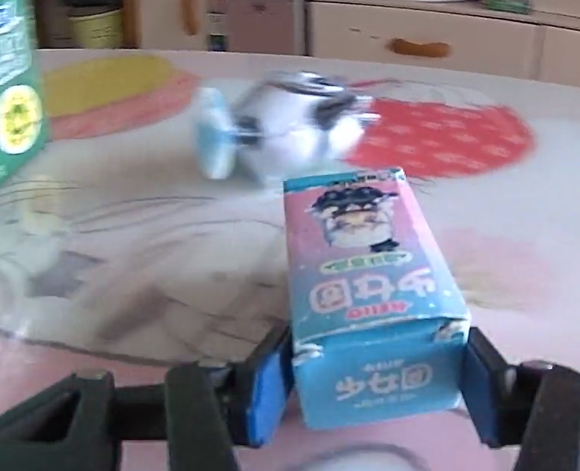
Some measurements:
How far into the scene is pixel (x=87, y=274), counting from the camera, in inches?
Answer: 9 inches
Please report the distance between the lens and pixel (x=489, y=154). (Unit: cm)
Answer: 28 centimetres
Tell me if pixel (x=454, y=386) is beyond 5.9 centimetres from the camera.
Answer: Yes
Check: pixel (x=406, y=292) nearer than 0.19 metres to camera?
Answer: Yes
